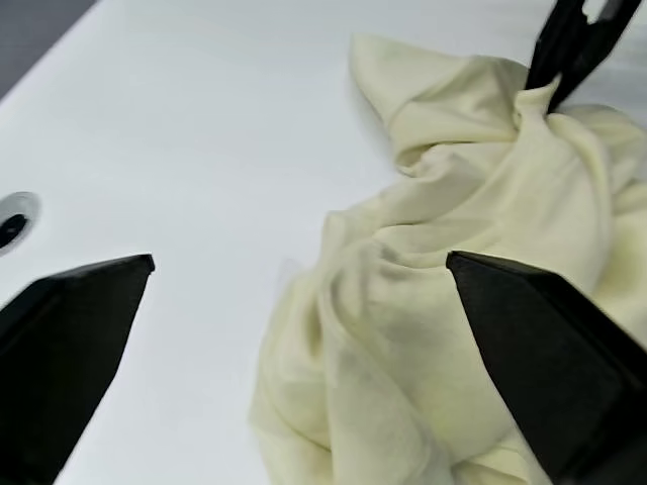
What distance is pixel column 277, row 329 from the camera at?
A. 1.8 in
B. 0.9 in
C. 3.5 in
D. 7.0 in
D. 7.0 in
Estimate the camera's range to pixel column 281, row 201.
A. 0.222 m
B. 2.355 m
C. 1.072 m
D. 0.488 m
A. 0.222 m
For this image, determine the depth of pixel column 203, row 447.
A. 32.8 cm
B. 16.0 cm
B. 16.0 cm
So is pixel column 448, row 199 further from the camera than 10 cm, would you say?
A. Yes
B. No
A. Yes
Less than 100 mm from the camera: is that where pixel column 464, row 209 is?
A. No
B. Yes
A. No
